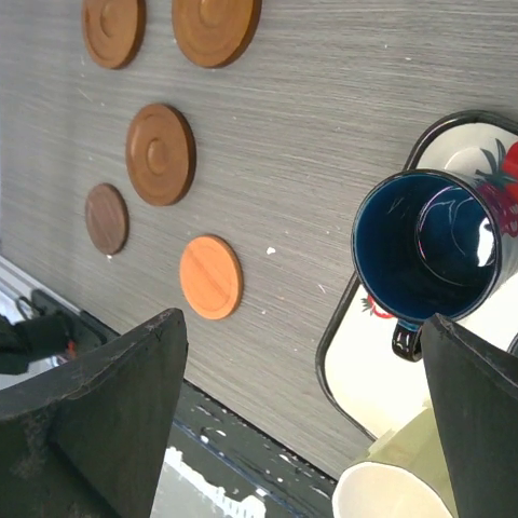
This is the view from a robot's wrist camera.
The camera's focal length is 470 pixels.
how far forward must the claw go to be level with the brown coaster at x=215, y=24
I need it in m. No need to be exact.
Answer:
about 0.37 meters
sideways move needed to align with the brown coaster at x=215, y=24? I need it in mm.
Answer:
86 millimeters to the left
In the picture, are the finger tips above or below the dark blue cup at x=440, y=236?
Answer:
below
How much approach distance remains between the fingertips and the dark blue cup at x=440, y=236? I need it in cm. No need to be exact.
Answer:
about 15 centimeters
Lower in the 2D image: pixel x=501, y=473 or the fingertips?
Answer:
pixel x=501, y=473
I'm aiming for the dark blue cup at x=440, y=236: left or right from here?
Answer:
right
